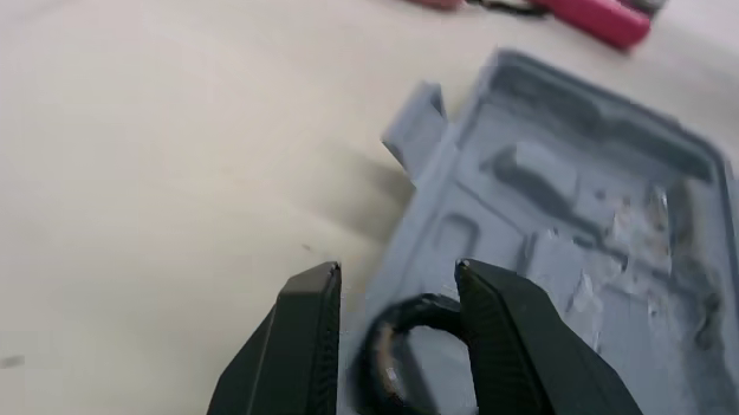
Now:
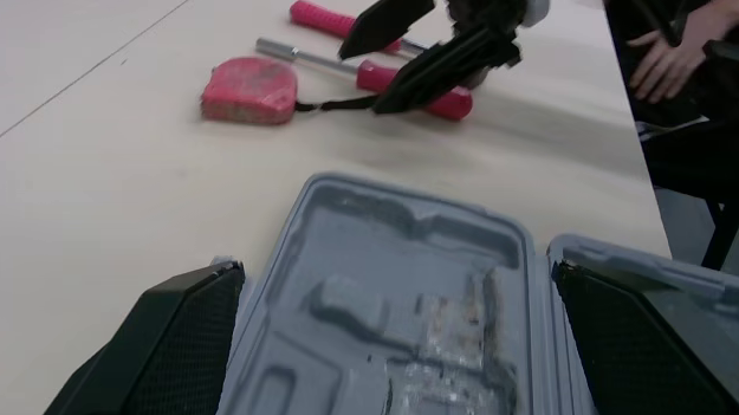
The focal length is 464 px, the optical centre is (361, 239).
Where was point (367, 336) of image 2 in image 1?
[552, 209]
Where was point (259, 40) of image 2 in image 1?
out of view
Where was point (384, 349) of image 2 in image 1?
[569, 226]
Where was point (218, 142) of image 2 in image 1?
[384, 10]
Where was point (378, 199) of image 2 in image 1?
[561, 90]
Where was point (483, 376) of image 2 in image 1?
[670, 279]
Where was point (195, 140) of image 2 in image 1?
[362, 3]
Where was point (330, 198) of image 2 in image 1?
[511, 80]
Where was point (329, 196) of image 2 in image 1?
[511, 78]
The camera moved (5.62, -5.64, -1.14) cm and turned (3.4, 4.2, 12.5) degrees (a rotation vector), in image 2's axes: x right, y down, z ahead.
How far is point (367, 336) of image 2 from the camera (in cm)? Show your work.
Match in image 1: (552, 209)
Lens distortion: small
With the camera's turn undone = (552, 209) rotated by (-3.4, -4.2, -12.5) degrees = (505, 201)
Parallax in x = 505 - 367 = 138 px
Pixels from centre = 505 - 361 = 144 px
Depth = (focal length · move right - pixels from centre · move ahead) / parallax = (464 · 5.62 - 144 · (-1.14)) / 138 = (2607.68 - (-164.16)) / 138 = 2771.84 / 138 = 20.1 cm
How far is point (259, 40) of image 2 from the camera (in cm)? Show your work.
Match in image 1: out of view, so can't triangulate
Depth ≈ 37.2 cm
